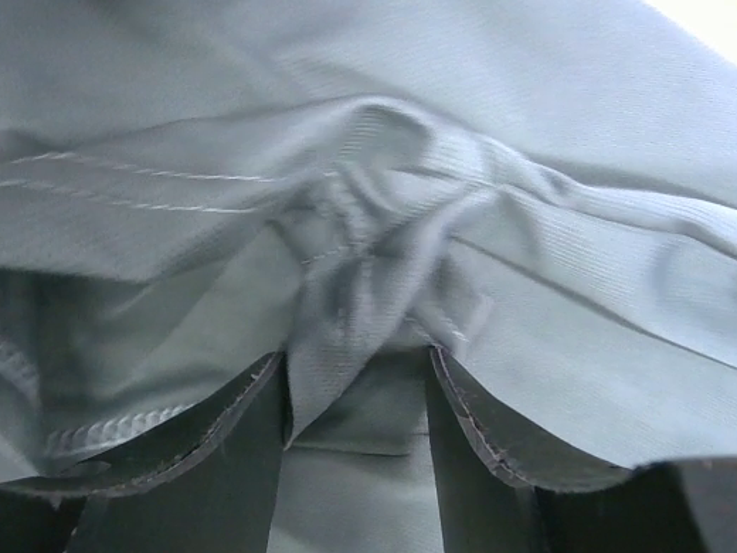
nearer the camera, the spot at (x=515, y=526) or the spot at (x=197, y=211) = spot at (x=515, y=526)
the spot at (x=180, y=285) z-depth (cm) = 14.7
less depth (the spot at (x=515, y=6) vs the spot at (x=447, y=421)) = spot at (x=447, y=421)
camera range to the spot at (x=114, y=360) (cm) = 14.8
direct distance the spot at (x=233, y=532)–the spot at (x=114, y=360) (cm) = 7.2
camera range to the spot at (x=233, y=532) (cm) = 9.5
